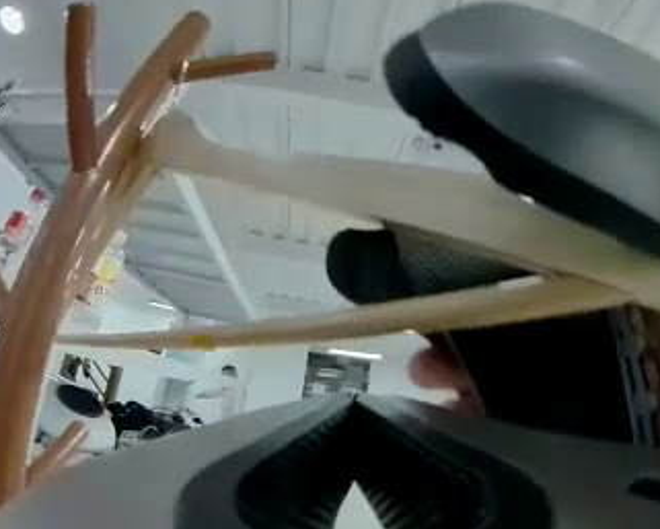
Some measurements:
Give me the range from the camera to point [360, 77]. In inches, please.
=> roughly 56.7 inches
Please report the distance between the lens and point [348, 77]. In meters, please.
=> roughly 1.446 meters
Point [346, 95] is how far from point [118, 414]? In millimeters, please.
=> roughly 1790 millimeters
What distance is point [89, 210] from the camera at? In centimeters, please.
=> roughly 17.2 centimeters
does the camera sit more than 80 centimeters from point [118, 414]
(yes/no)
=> yes
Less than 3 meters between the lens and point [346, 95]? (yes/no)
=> yes
